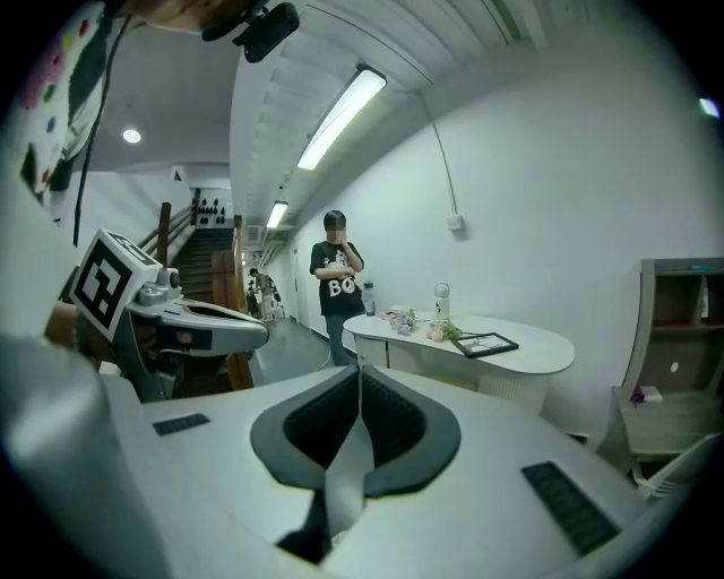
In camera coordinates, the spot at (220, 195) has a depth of 4.05 m.
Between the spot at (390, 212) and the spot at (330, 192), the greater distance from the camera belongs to the spot at (330, 192).
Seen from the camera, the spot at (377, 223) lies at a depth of 1.54 m.
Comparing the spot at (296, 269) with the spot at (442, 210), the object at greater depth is the spot at (296, 269).
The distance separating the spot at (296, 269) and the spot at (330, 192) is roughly 2.24 m.
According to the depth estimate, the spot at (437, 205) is 1.04 m from the camera.
